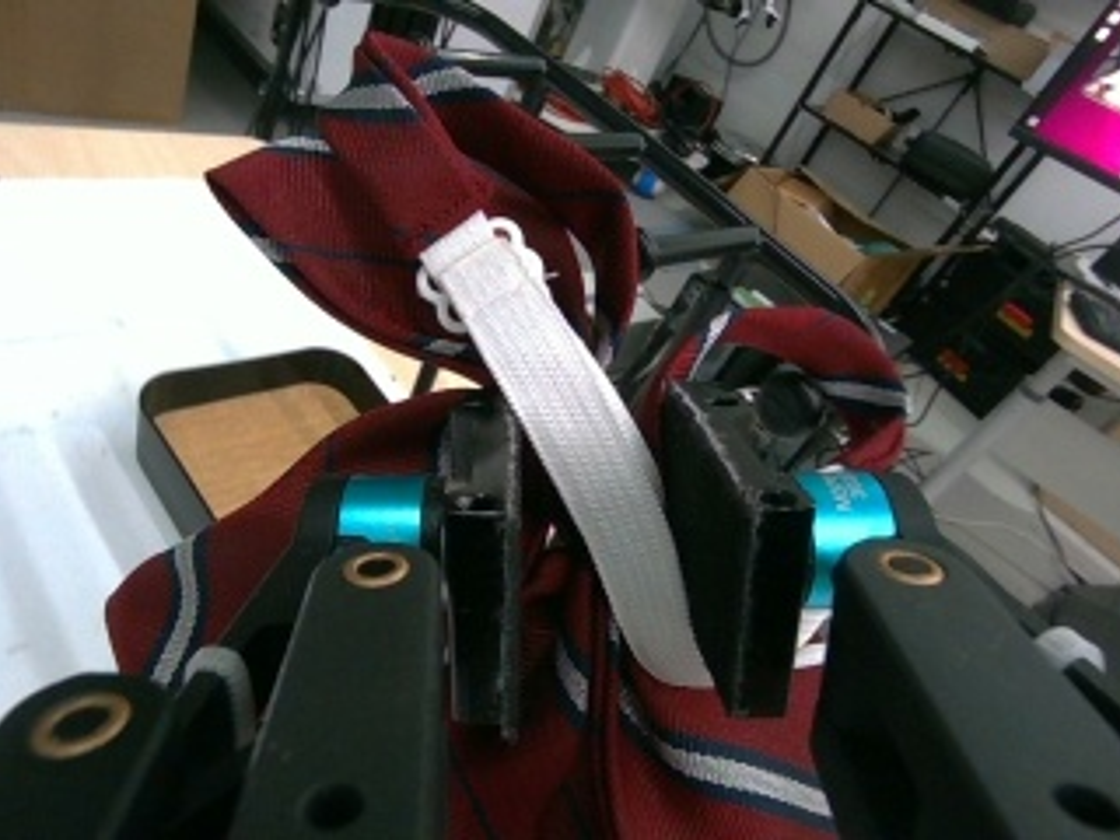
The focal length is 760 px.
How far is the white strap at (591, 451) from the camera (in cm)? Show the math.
Physical size ≈ 1.2 cm
Edges: (550, 475), (635, 426)
Size in the image = √((635 − 550)² + (475 − 426)²) = 98 px
Depth = focal length × physical size / size in the image = 760 × 1.2 / 98 = 9.3 cm
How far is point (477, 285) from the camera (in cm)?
9.6
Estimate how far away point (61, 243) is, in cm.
38.2
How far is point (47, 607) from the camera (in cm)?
24.9
